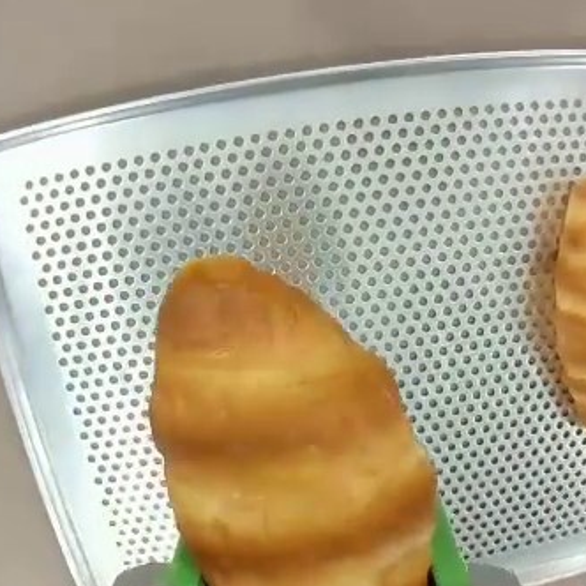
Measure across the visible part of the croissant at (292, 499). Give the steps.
True span ≈ 4.5 cm
Edge pixels: (178, 527), (431, 467)
Span in pixels = sqrt((431 - 178)^2 + (527 - 467)^2) = 260 px
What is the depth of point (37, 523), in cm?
34.2
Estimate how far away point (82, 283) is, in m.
0.302
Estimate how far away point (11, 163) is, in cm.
28.0
